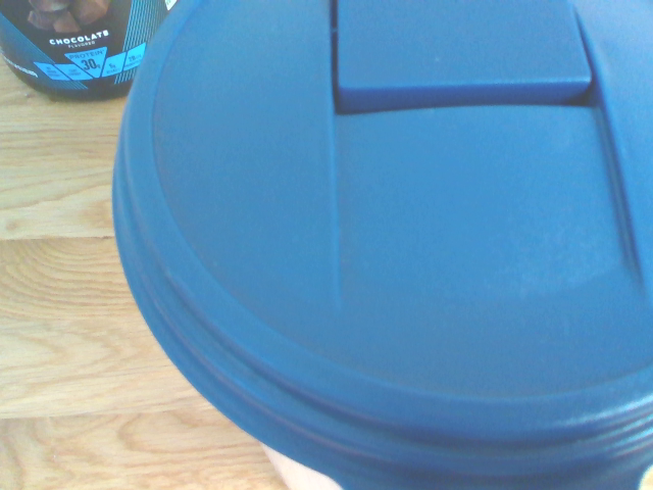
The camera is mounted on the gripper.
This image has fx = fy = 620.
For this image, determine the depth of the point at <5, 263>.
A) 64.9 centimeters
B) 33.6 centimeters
B
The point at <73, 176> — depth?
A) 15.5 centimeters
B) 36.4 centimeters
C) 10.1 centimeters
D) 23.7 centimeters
B
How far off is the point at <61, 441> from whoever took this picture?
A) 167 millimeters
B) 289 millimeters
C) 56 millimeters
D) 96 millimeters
B
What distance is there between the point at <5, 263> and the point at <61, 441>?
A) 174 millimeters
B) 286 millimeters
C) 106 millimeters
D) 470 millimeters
C
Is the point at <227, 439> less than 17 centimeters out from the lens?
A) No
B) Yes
A
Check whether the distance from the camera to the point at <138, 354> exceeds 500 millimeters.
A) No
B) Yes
A
